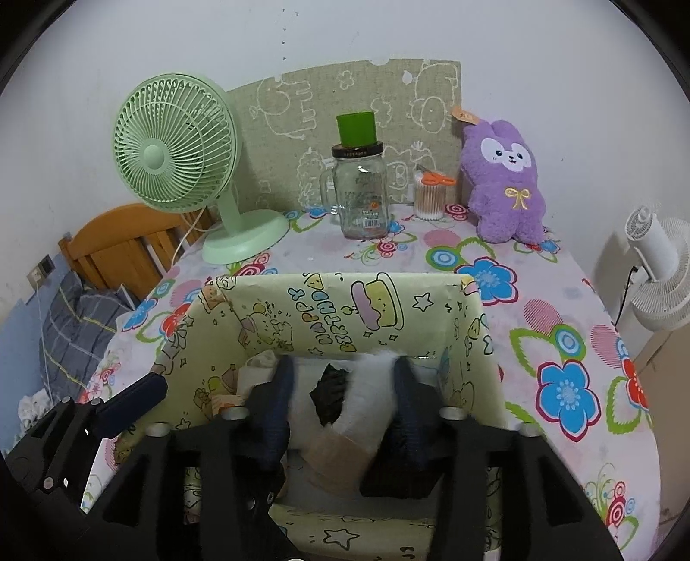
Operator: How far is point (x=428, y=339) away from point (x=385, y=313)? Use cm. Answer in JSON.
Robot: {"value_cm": 4.2}
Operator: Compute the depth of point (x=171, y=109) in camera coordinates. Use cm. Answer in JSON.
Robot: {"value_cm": 21.0}
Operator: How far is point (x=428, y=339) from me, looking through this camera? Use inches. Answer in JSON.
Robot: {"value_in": 7.5}
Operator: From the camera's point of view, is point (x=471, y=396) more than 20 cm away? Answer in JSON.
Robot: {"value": false}
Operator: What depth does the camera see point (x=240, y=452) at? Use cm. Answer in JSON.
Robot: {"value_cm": 6.1}
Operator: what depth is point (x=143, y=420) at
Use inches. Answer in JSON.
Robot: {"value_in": 4.4}
